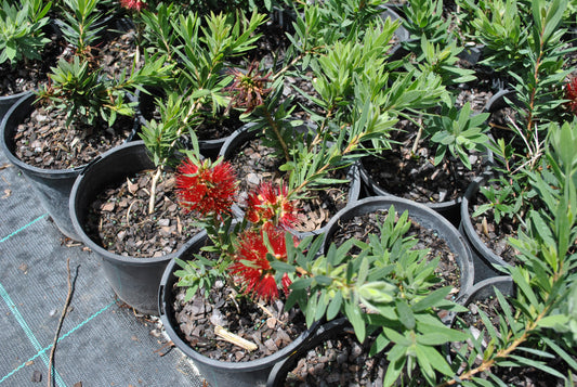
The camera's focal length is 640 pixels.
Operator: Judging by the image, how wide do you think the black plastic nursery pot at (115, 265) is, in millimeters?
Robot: roughly 169 mm
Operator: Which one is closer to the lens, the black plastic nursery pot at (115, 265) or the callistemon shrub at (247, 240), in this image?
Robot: the callistemon shrub
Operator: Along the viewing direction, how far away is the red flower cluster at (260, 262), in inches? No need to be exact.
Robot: roughly 26 in
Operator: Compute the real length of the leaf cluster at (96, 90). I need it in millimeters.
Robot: roughly 192 mm
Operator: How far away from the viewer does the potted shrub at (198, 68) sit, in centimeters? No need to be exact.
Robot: roughly 92 cm
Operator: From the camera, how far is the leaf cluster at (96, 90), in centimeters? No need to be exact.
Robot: roughly 98 cm
